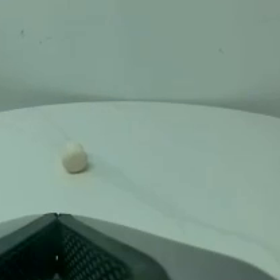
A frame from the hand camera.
Which has more distance from the camera: the spot at pixel <187, 19> or the sponge at <76, 159>?
the spot at pixel <187, 19>
how far away is the spot at pixel <190, 22> from the spot at pixel <150, 91>
18.7 centimeters
Give me the range from the camera to the spot at pixel <150, 91>.
52.3 centimeters
20 centimeters: is the spot at pixel <174, 179> farther than that from the camera? Yes or no?
yes
Please estimate how far the spot at pixel <3, 27> lies from the sponge at <76, 159>.
49.6 centimeters
Estimate depth: the spot at pixel <190, 22>.
42.7 centimeters
